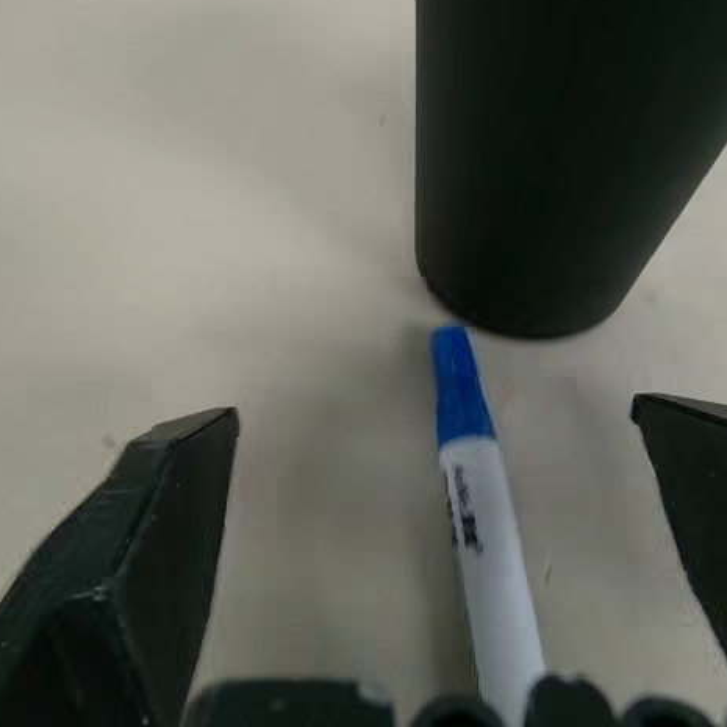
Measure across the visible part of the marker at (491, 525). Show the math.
True size ≈ 1.2 cm
Edge pixels: (453, 532), (515, 521)
Apparent size = √((515 - 453)² + (532 - 521)²) = 63 px
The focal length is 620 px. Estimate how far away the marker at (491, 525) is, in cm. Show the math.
Depth = focal length × true size / apparent size = 620 × 1.2 / 63 = 11.8 cm
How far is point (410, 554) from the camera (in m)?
0.129
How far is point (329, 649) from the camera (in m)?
0.118
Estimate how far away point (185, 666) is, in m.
0.071
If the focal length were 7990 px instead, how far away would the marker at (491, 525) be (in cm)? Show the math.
Depth = focal length × true size / apparent size = 7990 × 1.2 / 63 = 152.2 cm
